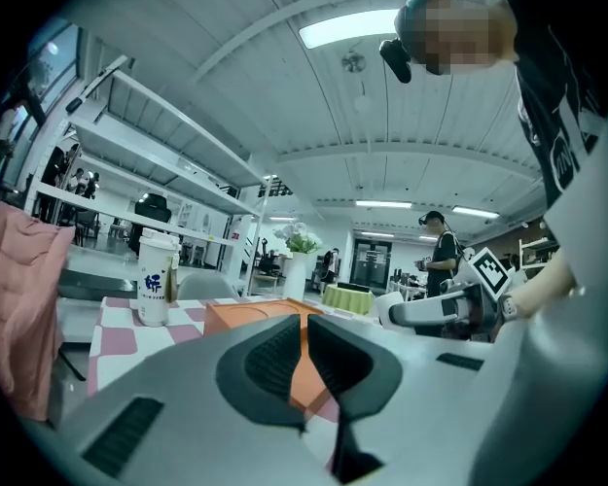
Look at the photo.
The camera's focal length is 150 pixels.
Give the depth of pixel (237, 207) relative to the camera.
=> About 150 cm from the camera.
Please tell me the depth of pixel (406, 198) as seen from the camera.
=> Around 312 cm.
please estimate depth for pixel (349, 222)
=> Its depth is about 475 cm.
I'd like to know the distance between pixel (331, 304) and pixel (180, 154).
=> Looks like 248 cm.
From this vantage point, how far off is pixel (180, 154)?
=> I'd say 119 cm.
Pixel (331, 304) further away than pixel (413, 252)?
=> Nope.
